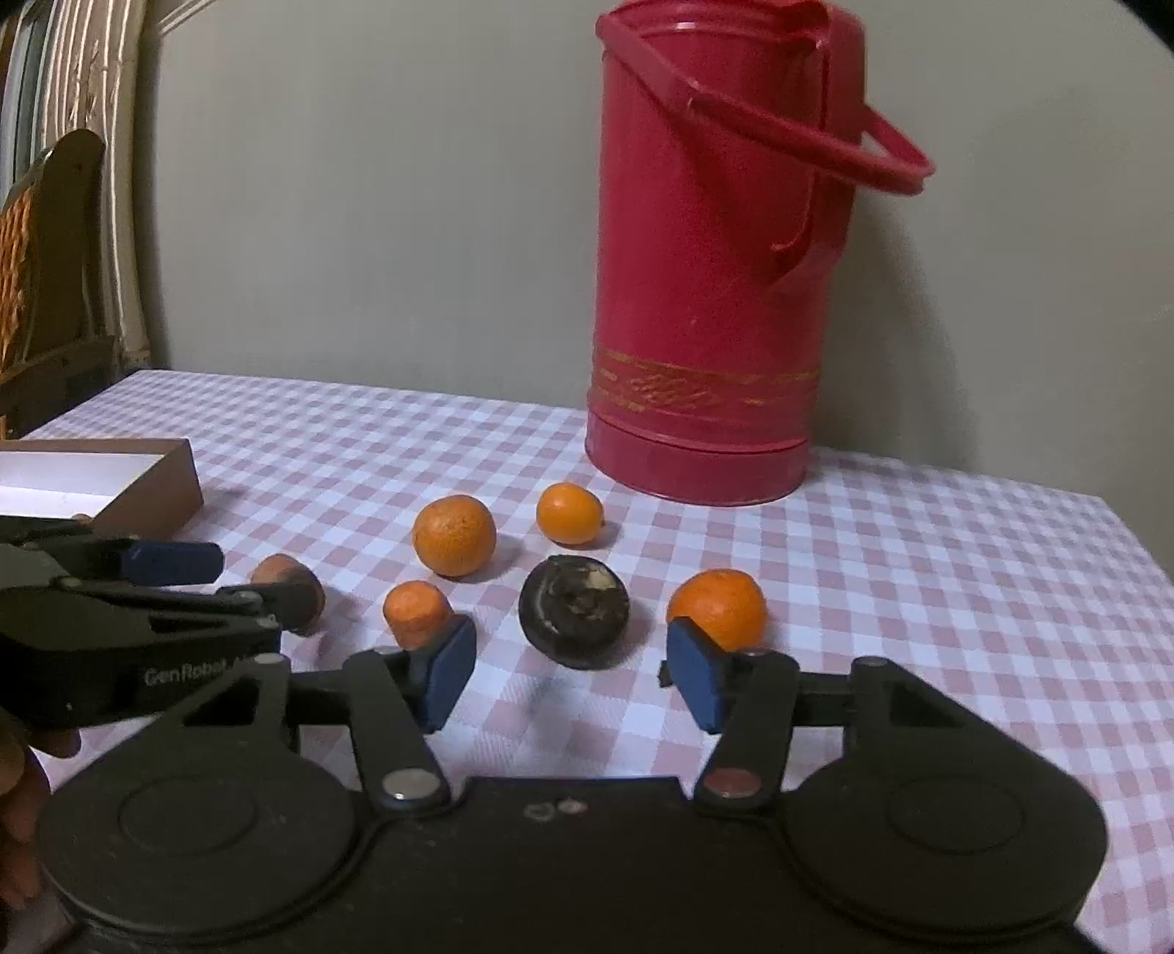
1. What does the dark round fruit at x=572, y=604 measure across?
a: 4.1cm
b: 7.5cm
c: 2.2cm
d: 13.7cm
a
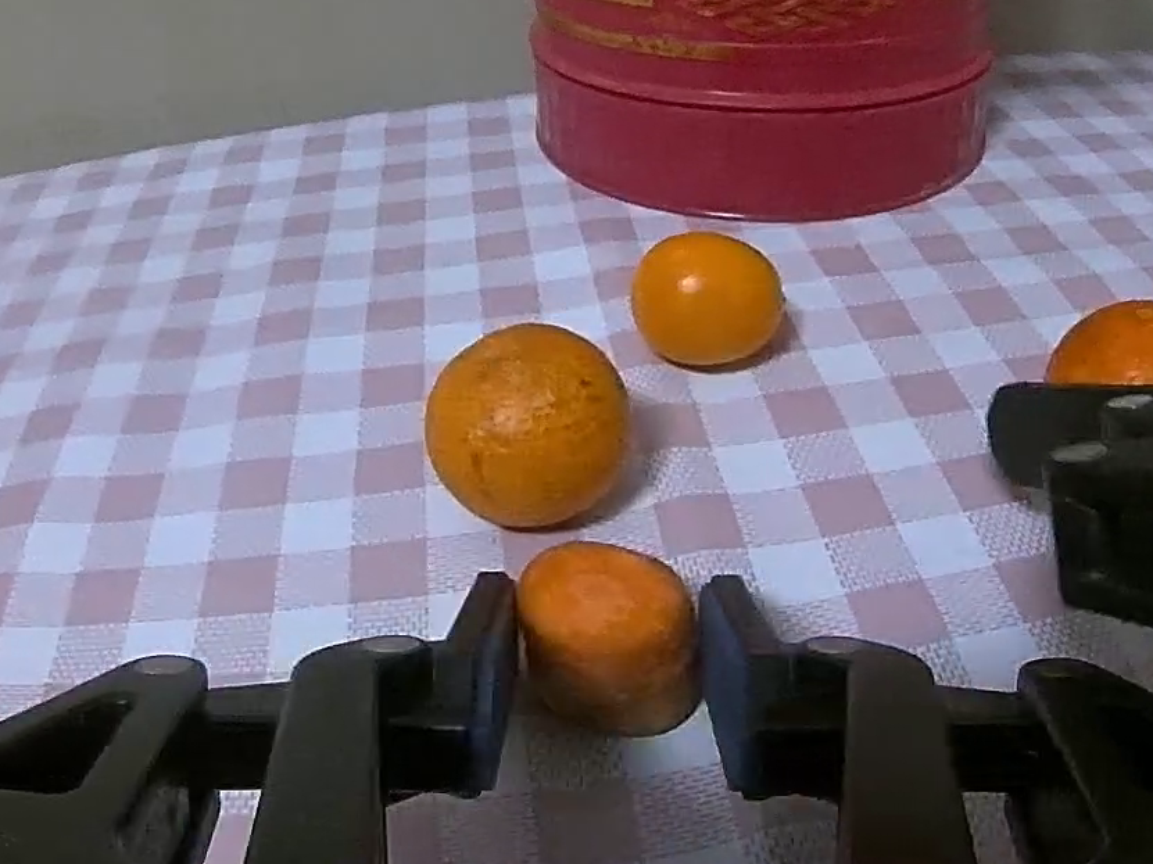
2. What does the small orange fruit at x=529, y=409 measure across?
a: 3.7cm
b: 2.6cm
a
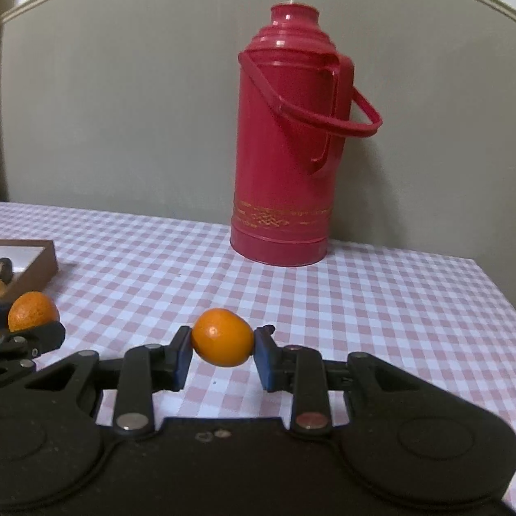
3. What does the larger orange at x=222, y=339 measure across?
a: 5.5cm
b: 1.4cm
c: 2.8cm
c
